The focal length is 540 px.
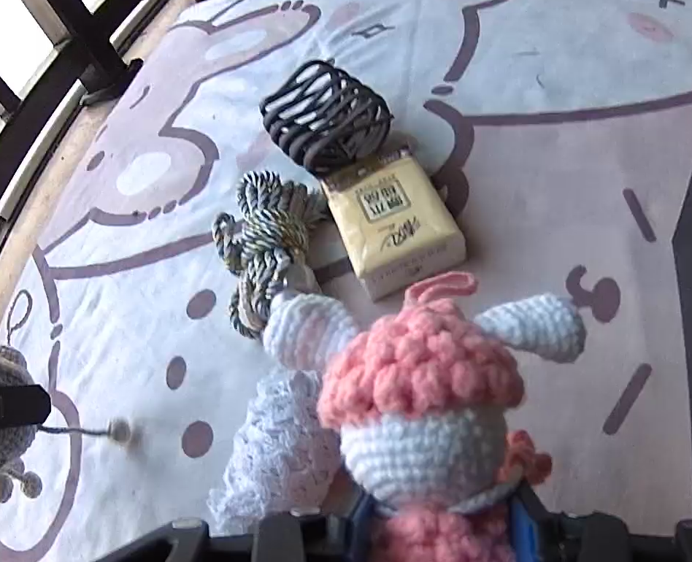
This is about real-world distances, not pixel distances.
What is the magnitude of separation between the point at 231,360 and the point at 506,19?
1.079 feet

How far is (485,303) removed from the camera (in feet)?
0.848

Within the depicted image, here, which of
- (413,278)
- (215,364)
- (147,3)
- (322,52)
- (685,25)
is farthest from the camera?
(147,3)

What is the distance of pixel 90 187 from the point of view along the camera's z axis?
464mm

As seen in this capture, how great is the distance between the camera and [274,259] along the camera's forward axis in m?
0.280

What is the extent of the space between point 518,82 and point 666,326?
200mm

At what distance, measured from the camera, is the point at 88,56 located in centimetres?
64.3

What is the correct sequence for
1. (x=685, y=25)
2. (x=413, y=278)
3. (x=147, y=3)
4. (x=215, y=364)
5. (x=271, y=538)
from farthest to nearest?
(x=147, y=3) > (x=685, y=25) > (x=215, y=364) > (x=413, y=278) > (x=271, y=538)

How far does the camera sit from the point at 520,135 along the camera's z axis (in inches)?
12.22

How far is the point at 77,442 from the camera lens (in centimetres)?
30.8

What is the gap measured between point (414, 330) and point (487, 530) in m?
0.049

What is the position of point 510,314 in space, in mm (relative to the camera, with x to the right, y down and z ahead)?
(42, 8, 135)

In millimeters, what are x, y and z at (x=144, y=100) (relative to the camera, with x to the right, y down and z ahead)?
(-211, -188, 514)

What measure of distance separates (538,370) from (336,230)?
0.141 meters

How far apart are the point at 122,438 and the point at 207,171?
0.196m

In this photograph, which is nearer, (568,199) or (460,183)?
(568,199)

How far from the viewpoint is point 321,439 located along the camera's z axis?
0.711ft

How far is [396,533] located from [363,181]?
210 millimetres

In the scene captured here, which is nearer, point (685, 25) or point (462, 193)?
point (462, 193)

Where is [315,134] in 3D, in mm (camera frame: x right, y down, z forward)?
(-18, -81, 295)

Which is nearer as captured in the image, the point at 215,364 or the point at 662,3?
the point at 215,364

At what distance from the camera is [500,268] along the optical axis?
0.871ft

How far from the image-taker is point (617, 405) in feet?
0.690
